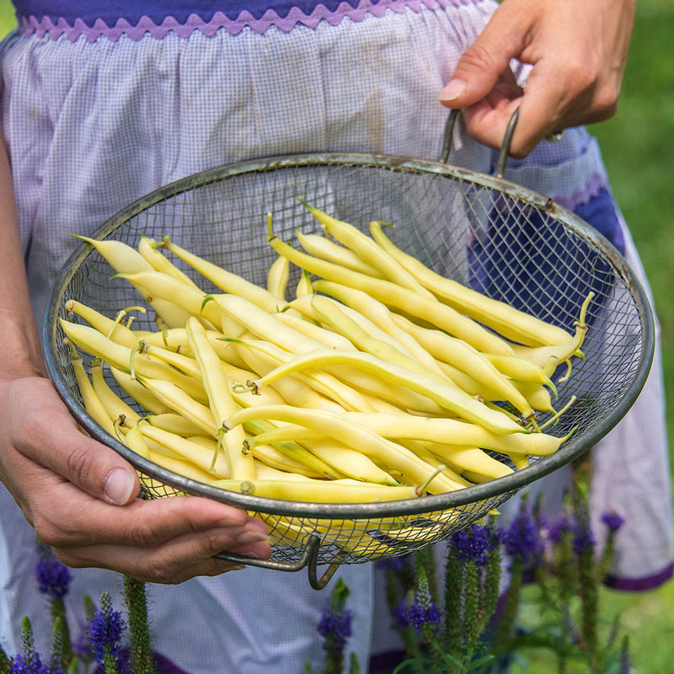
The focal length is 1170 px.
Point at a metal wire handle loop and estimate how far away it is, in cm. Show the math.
Pixel: (297, 565)
Endpoints: (213, 555), (338, 567)
Apparent size = √((338 − 213)² + (567 − 555)²) = 126 px
Real size ≈ 5.5 cm
Depth = focal length × real size ÷ apparent size = 1170 × 5.5 ÷ 126 = 51.1 cm
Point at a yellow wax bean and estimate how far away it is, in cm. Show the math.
Pixel: (403, 379)
Endpoints: (291, 359), (521, 430)
Apparent size = √((521 − 291)² + (430 − 359)²) = 241 px
Real size ≈ 11.7 cm
Depth = focal length × real size ÷ apparent size = 1170 × 11.7 ÷ 241 = 56.8 cm
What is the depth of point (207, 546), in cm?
50.7
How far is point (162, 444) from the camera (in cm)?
57.4
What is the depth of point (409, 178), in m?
0.697
